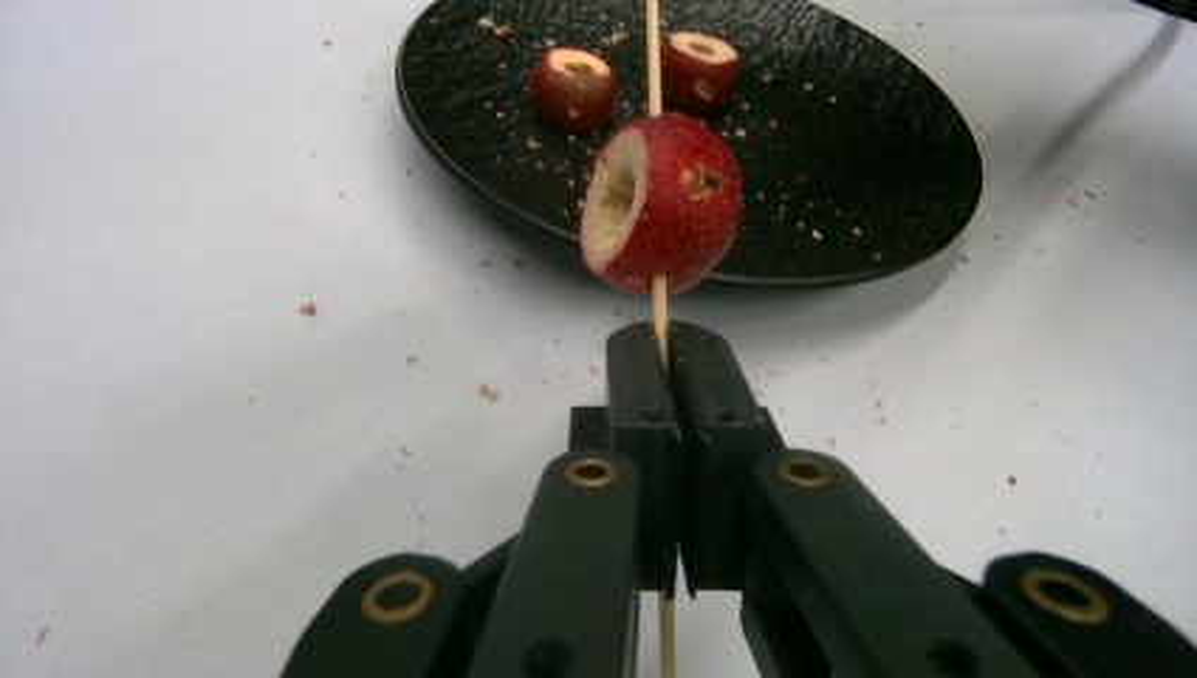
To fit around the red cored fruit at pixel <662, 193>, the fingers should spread 0.9 inches.
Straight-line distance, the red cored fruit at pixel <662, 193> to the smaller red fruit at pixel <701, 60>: 6.4 inches.
